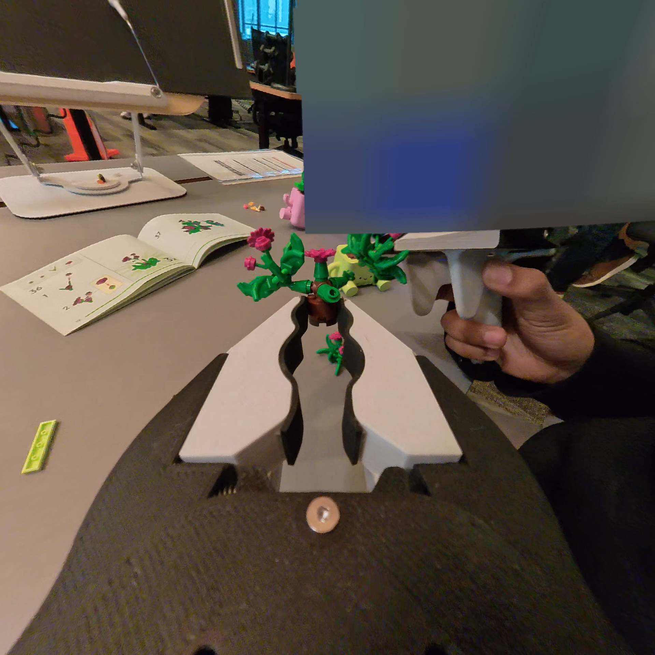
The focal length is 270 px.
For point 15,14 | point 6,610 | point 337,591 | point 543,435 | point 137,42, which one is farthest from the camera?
point 137,42

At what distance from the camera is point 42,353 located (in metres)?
0.217

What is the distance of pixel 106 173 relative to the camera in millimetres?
475

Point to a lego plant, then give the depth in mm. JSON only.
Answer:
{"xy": [283, 273], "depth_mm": 137}

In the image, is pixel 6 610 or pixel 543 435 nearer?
pixel 6 610

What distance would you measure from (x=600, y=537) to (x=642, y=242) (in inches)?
78.23

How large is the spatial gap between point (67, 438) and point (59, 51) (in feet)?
1.364

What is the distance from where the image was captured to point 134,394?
0.666 feet

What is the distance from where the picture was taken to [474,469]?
0.061 meters

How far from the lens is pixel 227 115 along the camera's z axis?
4.293 metres

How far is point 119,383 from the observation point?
0.208 m

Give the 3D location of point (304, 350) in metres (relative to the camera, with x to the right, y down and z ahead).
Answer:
(-0.022, 0.021, 0.258)

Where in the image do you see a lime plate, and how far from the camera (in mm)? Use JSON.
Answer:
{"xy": [39, 446], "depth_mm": 167}

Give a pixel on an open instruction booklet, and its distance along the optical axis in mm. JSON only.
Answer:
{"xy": [124, 262], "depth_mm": 293}

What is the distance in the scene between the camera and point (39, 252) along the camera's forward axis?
30.6 centimetres

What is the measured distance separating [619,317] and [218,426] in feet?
8.029

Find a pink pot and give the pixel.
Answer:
[296,209]

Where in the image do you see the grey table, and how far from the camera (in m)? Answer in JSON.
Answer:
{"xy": [142, 372], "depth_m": 0.217}

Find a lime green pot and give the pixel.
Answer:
[345, 269]

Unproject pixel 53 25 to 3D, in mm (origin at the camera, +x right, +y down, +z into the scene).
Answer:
(-294, -324, 295)

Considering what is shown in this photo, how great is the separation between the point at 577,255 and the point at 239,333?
6.617ft

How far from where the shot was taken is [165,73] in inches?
14.13

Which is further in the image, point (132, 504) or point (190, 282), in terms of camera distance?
point (190, 282)
